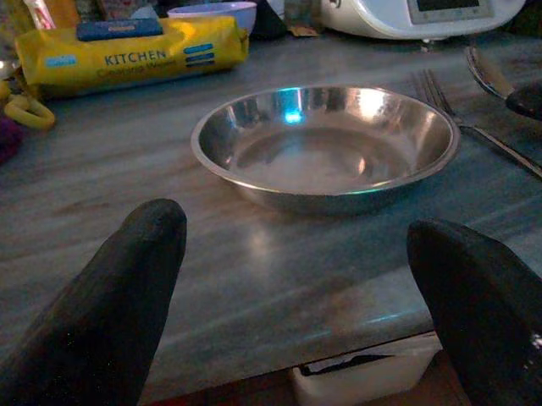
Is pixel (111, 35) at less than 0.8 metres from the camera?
yes
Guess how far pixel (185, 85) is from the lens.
It's about 39.5 centimetres away.
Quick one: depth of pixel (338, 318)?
Around 13.6 centimetres.
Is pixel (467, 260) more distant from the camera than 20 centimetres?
no
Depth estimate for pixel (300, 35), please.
About 58.8 centimetres.
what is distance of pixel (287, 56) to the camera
Pixel (287, 56) sits about 48.0 centimetres away.
